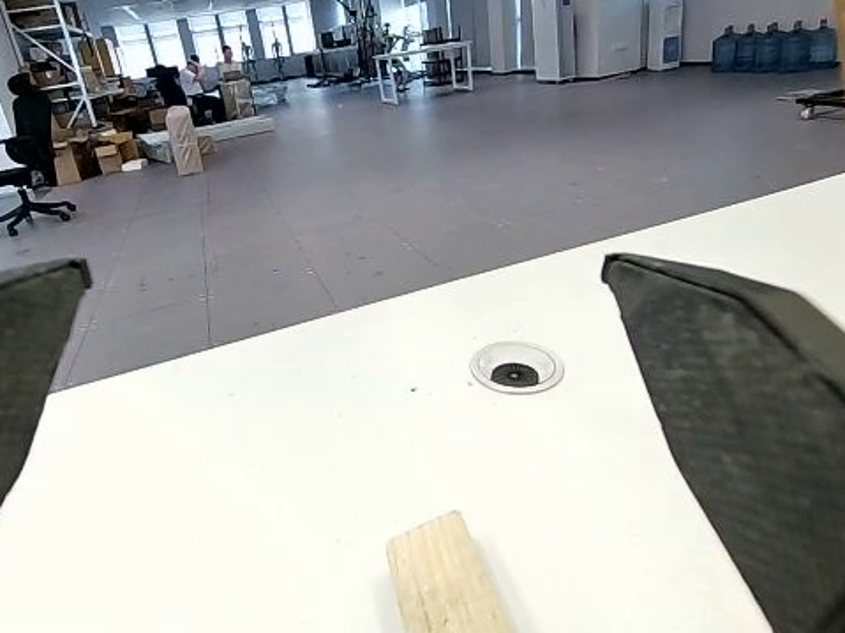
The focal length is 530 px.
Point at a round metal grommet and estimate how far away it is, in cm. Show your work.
Position in the image: (510, 365)
Opposite edges: (471, 368), (561, 368)
Apparent span = 561 - 471 = 90 px
Physical span ≈ 6.3 cm
Depth = focal length · physical span / apparent span = 530 · 6.3 / 90 = 37.1 cm
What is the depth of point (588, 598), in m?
0.22
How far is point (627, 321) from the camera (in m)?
0.09
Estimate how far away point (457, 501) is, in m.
0.28
